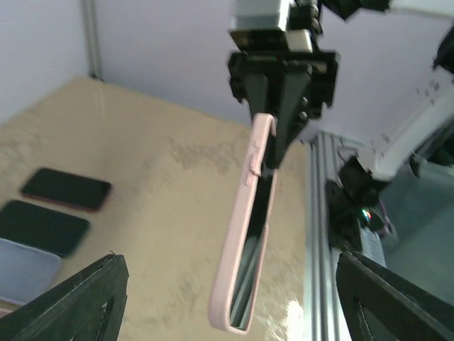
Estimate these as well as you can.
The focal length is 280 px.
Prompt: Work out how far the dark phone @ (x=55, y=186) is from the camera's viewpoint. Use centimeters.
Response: roughly 51.3 centimeters

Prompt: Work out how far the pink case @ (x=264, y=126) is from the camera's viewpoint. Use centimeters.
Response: roughly 20.0 centimeters

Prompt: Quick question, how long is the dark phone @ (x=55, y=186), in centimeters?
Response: roughly 14.4 centimeters

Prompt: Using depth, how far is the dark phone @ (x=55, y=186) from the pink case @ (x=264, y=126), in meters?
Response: roughly 0.472 meters

